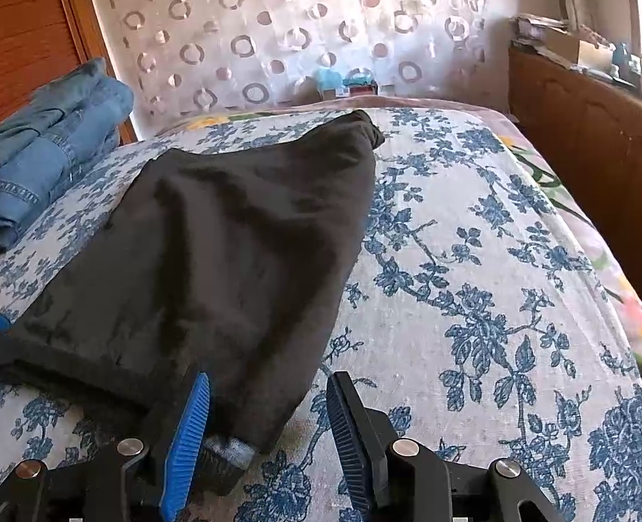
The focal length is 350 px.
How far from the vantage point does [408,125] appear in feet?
1.175

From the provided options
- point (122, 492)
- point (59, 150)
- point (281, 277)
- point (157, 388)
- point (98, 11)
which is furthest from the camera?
point (98, 11)

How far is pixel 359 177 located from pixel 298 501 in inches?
7.18

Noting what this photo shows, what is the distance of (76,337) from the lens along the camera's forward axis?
15.1cm

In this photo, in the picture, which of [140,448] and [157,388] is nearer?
[140,448]

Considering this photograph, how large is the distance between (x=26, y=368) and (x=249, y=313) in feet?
0.436

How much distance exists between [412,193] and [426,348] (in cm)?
13.2

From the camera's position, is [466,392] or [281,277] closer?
[466,392]

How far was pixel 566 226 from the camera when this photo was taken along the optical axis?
20.6 cm

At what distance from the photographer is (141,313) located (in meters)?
0.163

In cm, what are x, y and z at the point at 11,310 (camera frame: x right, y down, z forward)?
(-23.6, 3.3, 19.4)

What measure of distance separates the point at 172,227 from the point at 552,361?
23.1 centimetres

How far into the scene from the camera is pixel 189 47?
174.8 cm

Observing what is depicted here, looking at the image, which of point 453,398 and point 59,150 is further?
point 59,150

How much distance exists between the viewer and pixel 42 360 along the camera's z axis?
134 mm

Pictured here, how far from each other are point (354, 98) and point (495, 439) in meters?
1.429

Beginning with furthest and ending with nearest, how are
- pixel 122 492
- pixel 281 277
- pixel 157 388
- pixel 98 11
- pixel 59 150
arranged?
1. pixel 98 11
2. pixel 59 150
3. pixel 281 277
4. pixel 157 388
5. pixel 122 492

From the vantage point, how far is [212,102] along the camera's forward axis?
1984 mm

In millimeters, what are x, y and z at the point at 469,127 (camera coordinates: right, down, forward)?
(167, -148, 349)

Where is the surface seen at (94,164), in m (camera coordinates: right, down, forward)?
(-0.300, -0.140, 0.399)

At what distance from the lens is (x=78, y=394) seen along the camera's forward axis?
13.5 centimetres

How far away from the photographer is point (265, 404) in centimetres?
11.5

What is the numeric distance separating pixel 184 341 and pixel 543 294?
182mm
